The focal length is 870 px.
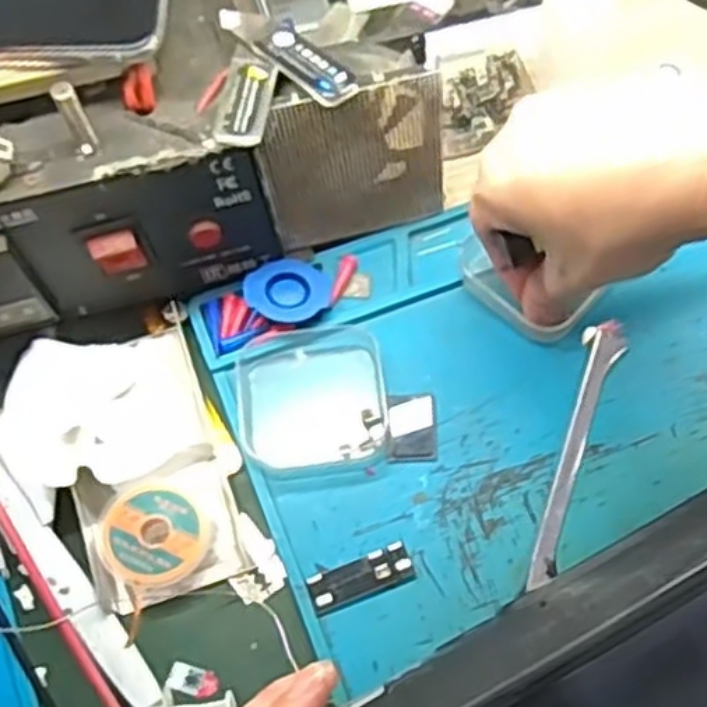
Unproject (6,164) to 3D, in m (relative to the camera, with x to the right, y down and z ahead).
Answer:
(-0.127, -0.066, 0.368)

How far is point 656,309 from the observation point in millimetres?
401

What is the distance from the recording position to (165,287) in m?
0.419

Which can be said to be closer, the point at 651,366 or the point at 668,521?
the point at 668,521

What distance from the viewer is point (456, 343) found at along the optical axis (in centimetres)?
40.7

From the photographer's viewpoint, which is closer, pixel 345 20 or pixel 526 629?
pixel 526 629

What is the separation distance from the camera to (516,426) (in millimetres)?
382

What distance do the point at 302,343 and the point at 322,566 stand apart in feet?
0.350

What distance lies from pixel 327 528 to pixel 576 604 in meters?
0.130

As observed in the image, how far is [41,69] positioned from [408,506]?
0.710ft

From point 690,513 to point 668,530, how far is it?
1.2 cm

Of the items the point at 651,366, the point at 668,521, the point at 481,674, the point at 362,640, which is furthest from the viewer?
the point at 651,366

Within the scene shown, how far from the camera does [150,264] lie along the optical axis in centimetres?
40.7

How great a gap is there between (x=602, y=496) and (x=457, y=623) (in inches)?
3.31

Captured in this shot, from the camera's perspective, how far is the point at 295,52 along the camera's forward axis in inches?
14.78

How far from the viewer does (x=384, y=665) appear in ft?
1.094

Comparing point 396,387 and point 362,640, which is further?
point 396,387

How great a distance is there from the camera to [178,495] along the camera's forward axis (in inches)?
14.75

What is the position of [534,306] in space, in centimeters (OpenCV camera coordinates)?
(8.2, -2.0, 39.1)

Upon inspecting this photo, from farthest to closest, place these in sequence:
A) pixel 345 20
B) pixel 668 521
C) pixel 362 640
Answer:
pixel 345 20 → pixel 362 640 → pixel 668 521

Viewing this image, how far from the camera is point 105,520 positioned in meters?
0.370

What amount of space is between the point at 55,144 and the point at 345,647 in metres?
0.225

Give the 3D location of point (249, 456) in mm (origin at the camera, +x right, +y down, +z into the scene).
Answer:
(-44, 47, 388)
